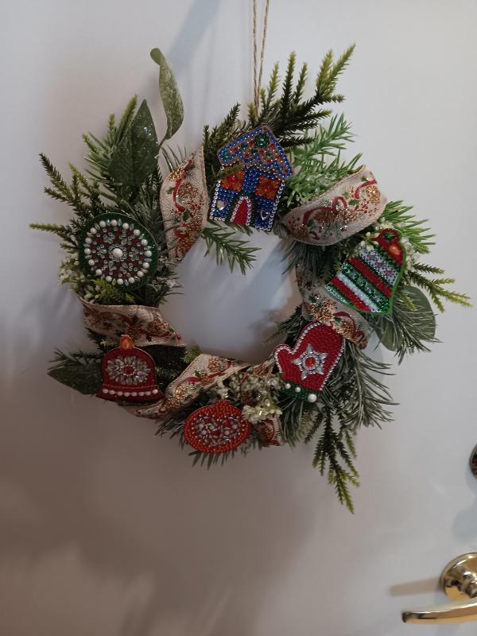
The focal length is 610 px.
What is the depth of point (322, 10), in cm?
59.1
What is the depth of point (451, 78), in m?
0.615
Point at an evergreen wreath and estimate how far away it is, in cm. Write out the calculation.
Position in the image: (241, 199)
Edges: (107, 126), (387, 421)
Apparent size = sqrt((387 - 107)**2 + (421 - 126)**2) = 407 px
True size ~ 37.8 cm
Distance from the camera = focal length * true size / apparent size = 610 * 37.8 / 407 = 56.7 cm
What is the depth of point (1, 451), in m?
0.695
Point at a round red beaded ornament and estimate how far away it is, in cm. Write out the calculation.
Position in the image: (118, 250)
Edges: (84, 229), (153, 273)
Apparent size = sqrt((153 - 84)**2 + (273 - 229)**2) = 82 px
True size ~ 7.3 cm
Distance from the camera = focal length * true size / apparent size = 610 * 7.3 / 82 = 54.3 cm
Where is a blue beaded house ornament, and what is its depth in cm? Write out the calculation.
Position in the image: (251, 180)
Edges: (239, 224), (265, 126)
Apparent size = sqrt((265 - 239)**2 + (224 - 126)**2) = 101 px
True size ~ 9.1 cm
Distance from the camera = focal length * true size / apparent size = 610 * 9.1 / 101 = 55.0 cm
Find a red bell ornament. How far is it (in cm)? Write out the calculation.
Position in the image: (129, 374)
Edges: (121, 336), (140, 401)
Apparent size = sqrt((140 - 121)**2 + (401 - 336)**2) = 68 px
True size ~ 6.4 cm
Distance from the camera = focal length * true size / apparent size = 610 * 6.4 / 68 = 57.4 cm
